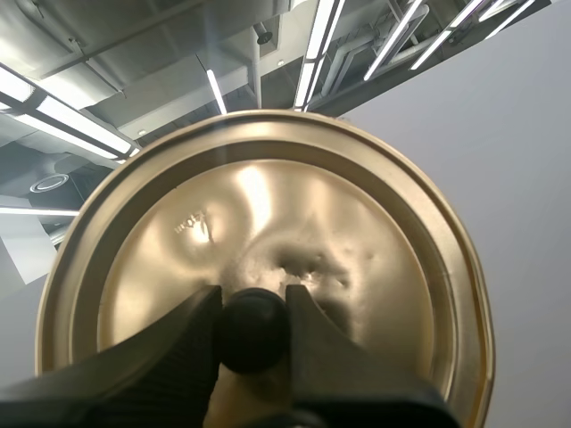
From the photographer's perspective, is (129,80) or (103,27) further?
(129,80)

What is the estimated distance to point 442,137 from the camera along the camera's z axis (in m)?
0.466

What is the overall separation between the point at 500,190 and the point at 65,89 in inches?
102.71

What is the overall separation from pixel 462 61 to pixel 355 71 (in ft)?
11.777

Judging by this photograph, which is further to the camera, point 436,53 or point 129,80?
point 436,53

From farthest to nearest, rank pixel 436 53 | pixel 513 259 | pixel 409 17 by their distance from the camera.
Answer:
pixel 436 53
pixel 409 17
pixel 513 259

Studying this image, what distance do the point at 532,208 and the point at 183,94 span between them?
9.781 ft

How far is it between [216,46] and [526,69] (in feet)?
7.854

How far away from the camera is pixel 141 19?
193.2 cm

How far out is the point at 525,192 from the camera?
1.507 feet

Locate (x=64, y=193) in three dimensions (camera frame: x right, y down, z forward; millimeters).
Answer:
(-1963, -166, 2971)

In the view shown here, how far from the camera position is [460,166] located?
46.3 centimetres

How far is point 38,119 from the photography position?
5.316 feet

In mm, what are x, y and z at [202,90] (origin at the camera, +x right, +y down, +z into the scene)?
(-775, -1071, 3016)

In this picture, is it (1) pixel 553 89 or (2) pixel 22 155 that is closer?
(1) pixel 553 89

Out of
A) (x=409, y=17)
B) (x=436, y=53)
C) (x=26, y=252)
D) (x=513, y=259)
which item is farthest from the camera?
(x=436, y=53)

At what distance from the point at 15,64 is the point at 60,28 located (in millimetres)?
384

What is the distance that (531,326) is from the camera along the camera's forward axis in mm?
452

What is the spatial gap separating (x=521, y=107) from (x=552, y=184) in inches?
4.47

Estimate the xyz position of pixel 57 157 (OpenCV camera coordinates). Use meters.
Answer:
(-1.919, -0.457, 2.813)

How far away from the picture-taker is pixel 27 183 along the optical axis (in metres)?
2.693

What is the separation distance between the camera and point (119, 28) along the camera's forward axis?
1.944 meters

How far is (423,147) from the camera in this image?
0.464 metres
